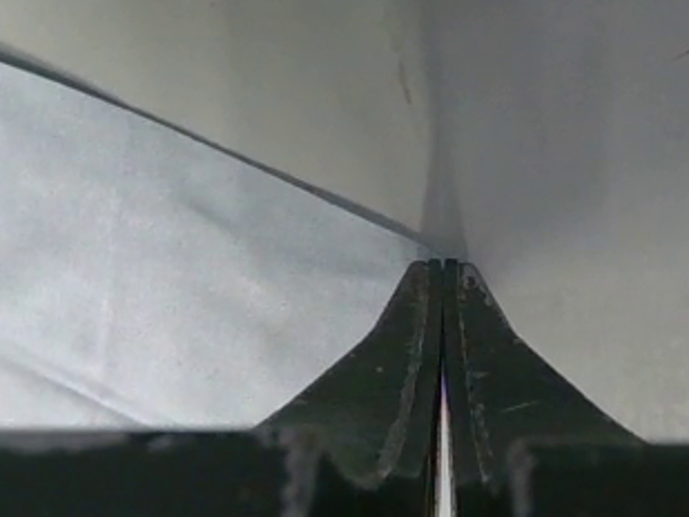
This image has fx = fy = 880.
Q1. When you look at this picture and think about how far things are from the camera, which would you say is nearer, pixel x=605, y=206 or pixel x=63, y=94?
A1. pixel x=605, y=206

Q2. how far away is pixel x=101, y=47 from pixel x=605, y=206
Give it in cm. Just the number.
A2. 9.7

Q3. What's farther from the viewpoint: pixel x=210, y=259 or pixel x=453, y=406?
A3. pixel x=210, y=259

Q4. how far pixel x=139, y=145 from pixel x=63, y=94
Give it in cm. Just the number.
A4. 1.9

Q5. distance from camera to pixel x=607, y=388? Give it in cm. Just the number.
A5. 15.1

Q6. Give the depth of pixel x=139, y=145 relative to the camera. Give it in cm. Just the number.
A6. 17.2

Q7. Quick one: depth of pixel x=101, y=47? Give it in cm. Just the number.
A7. 16.6

